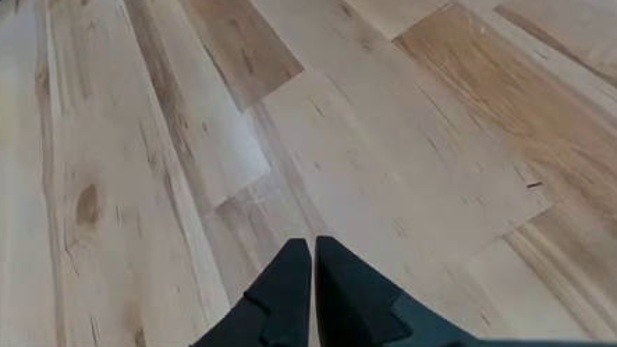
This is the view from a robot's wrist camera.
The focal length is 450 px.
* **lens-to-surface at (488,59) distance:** 8.4 inches
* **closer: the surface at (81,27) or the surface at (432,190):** the surface at (432,190)
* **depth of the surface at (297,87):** 9.8 inches
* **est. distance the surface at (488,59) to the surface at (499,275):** 4.0 inches
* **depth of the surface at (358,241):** 7.3 inches
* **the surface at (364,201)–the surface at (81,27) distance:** 13.6 inches
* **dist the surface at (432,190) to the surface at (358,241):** 1.4 inches
